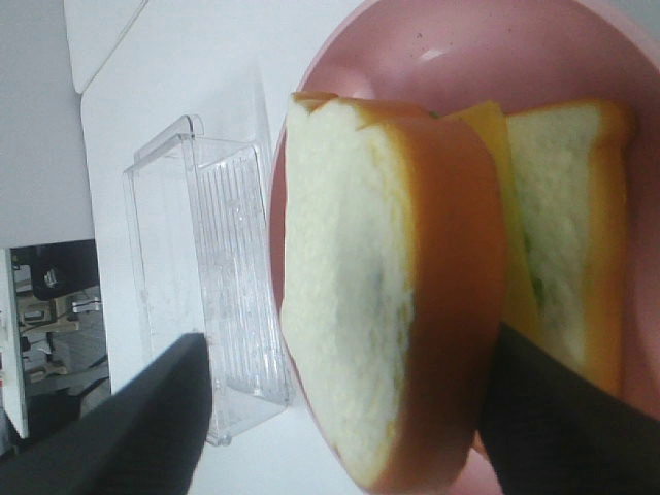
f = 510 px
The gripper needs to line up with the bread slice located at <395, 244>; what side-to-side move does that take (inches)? That's 0.5 inches to the right.
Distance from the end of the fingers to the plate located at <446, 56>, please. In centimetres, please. Estimated at 12.9 centimetres.
